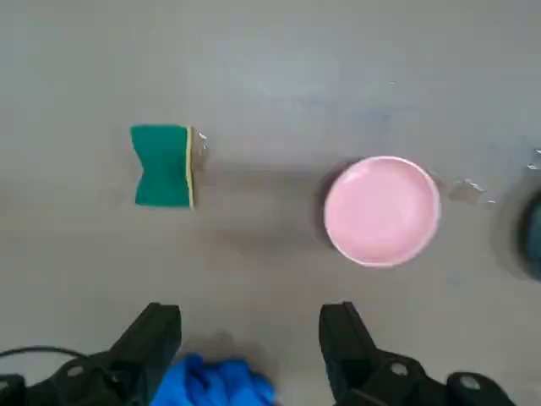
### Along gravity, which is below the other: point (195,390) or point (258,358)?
point (258,358)

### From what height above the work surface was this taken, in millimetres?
roughly 425 millimeters

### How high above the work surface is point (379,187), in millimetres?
roughly 15 millimeters

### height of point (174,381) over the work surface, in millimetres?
roughly 30 millimeters

